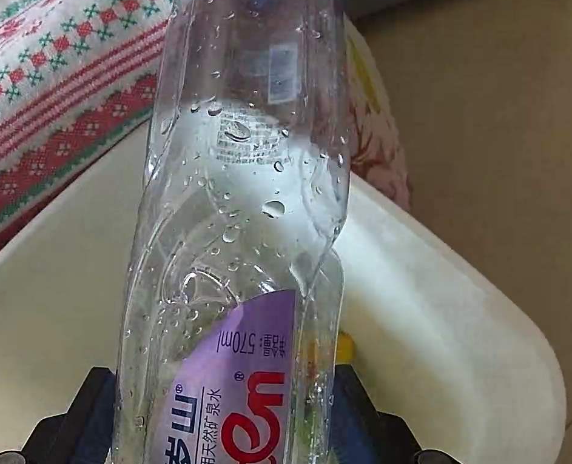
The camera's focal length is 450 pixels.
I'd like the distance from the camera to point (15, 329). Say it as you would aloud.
Twenty centimetres.
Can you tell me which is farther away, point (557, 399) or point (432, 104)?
Point (432, 104).
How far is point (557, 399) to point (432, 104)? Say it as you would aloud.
Forty-six centimetres.
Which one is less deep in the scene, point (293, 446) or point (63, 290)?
Point (293, 446).
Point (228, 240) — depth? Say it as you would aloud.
Nine centimetres.
